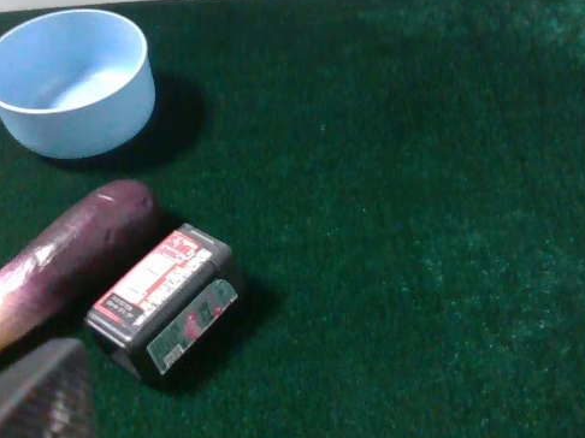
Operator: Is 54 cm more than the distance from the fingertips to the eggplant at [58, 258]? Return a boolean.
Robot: true
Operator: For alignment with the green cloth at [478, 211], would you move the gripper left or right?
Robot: Right!
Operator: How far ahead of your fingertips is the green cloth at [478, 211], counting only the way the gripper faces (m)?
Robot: Around 0.341 m forward.
